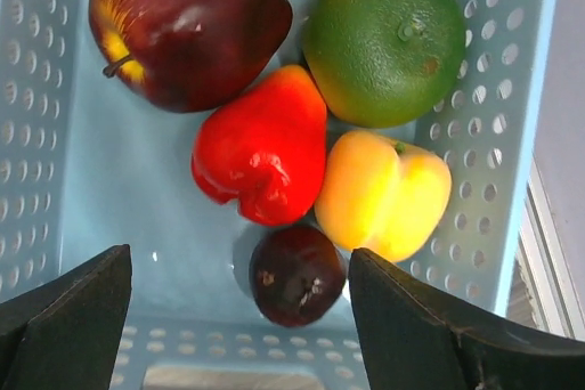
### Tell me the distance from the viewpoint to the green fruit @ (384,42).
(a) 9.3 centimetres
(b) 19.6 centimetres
(b) 19.6 centimetres

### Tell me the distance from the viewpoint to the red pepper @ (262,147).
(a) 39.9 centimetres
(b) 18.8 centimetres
(b) 18.8 centimetres

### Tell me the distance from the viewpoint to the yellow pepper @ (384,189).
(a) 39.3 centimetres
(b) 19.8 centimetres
(b) 19.8 centimetres

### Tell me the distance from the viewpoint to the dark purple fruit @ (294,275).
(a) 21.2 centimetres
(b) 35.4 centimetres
(a) 21.2 centimetres

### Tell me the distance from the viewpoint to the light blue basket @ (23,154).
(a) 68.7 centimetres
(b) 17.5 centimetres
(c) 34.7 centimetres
(b) 17.5 centimetres

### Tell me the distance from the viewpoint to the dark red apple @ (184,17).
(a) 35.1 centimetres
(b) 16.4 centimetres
(b) 16.4 centimetres

